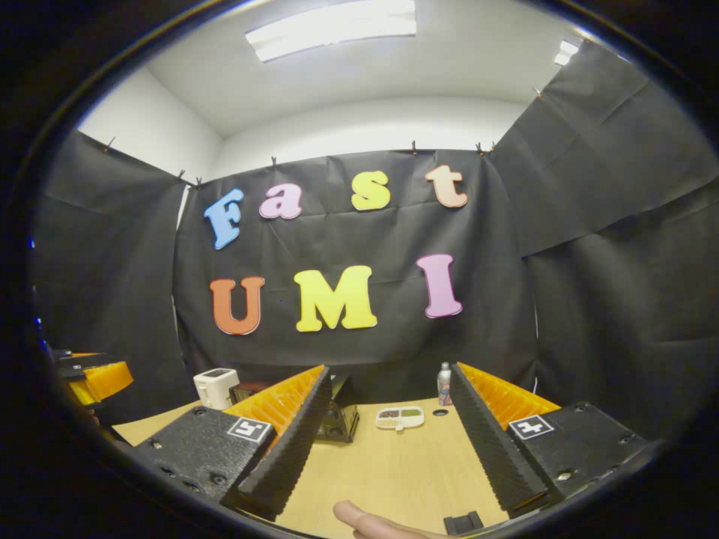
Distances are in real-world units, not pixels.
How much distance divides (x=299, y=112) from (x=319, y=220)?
1.619m

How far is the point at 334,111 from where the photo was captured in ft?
5.644

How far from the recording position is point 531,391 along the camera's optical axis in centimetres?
76.5

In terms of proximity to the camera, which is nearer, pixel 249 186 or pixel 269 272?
pixel 269 272

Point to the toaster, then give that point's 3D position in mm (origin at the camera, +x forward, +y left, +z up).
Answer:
(216, 388), at (757, 618, -547)

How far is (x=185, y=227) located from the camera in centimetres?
120.9

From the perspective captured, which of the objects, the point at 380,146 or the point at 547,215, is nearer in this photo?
the point at 547,215

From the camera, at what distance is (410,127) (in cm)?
155.0

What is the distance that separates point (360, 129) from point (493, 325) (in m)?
1.784

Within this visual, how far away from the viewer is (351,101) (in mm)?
1737

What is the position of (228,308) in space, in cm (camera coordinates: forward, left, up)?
(110.9, 68.8, -22.0)

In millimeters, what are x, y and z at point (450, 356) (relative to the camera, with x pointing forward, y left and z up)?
(912, -378, -422)

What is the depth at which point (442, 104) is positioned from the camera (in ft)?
5.239

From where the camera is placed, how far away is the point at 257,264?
3.726 feet

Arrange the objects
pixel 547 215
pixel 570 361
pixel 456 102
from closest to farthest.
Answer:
pixel 570 361 → pixel 547 215 → pixel 456 102

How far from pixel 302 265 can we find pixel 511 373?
1.120m

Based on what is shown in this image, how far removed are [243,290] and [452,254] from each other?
40.06 inches

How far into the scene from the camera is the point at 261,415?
88 millimetres
